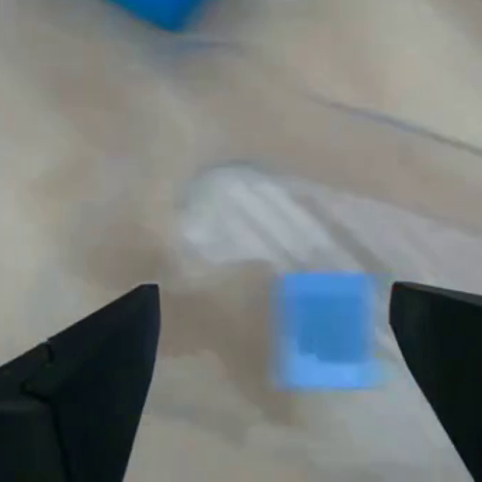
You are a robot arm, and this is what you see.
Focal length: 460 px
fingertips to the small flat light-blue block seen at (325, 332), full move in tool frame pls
right: 0.033 meters, down: 0.074 meters, forward: 0.101 meters
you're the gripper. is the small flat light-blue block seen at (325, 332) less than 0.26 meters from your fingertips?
yep
